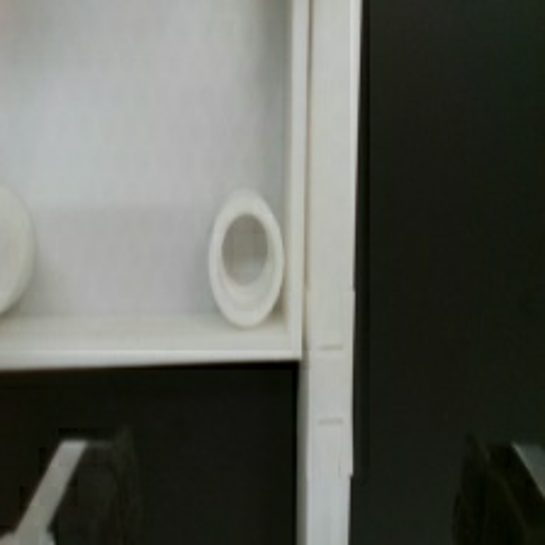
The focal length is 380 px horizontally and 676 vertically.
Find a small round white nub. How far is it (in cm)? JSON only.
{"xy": [246, 239], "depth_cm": 19.0}
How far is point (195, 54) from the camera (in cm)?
18.1
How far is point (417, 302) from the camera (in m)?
0.207
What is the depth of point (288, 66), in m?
0.168
